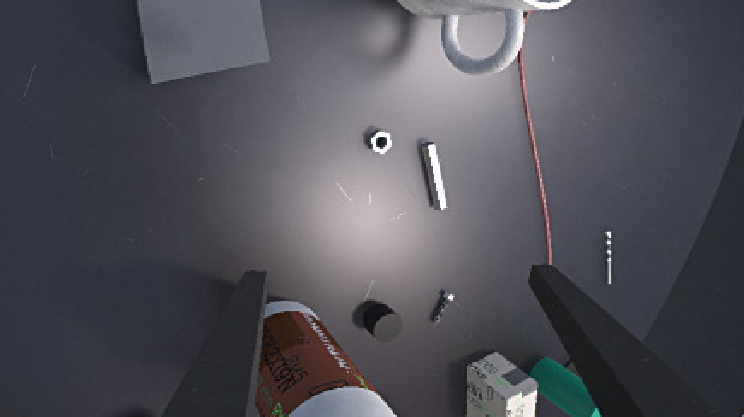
- In this wrist-cam shot, should you move up or down to point straight at the bolt?
- Down.
- how far in front of the tool tip is the bolt, along the approach
Measure in millimeters.
- Approximately 179 mm.
- Give me the side offset to the cube at pixel (x=199, y=12), measured from the fingertips. Measure in millimeters.
- Left by 79 mm.
- right of the claw: the bolt? (Y/N)
- Y.
- Along the gripper's forward direction, how far do the fingertips have left to the nut (millimeters)?
- Approximately 179 mm.
